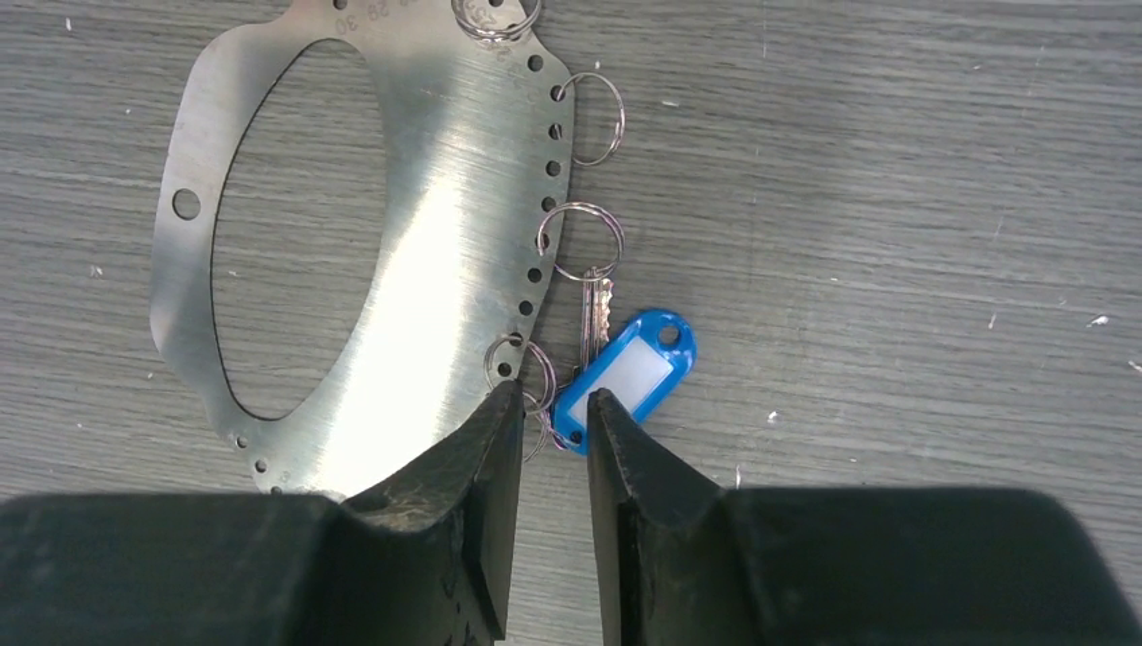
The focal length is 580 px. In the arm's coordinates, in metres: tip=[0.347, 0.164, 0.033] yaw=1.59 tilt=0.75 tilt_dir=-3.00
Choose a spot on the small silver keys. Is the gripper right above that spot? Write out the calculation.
Small silver keys: pixel (594, 303)
Going straight down, the gripper lands at: (560, 383)
Error right in the image ≈ 0.009 m
Error up in the image ≈ 0.023 m
Image right, in the arm's axes = (cos(yaw), sin(yaw)) = (cos(1.59), sin(1.59)) = (-0.019, 1.000)
Image up, in the arm's axes = (-sin(yaw), cos(yaw)) = (-1.000, -0.019)
Move = error right × image right + error up × image up = 0.009 × (-0.019, 1.000) + 0.023 × (-1.000, -0.019) = (-0.023, 0.009) m
Target = tip + move = (0.347, 0.164) + (-0.023, 0.009) = (0.324, 0.173) m
Length of the move = √((-0.023)² + 0.009²) = 0.025 m
Lined up (within 0.02 m)? 0.025 ≥ 0.02, so no
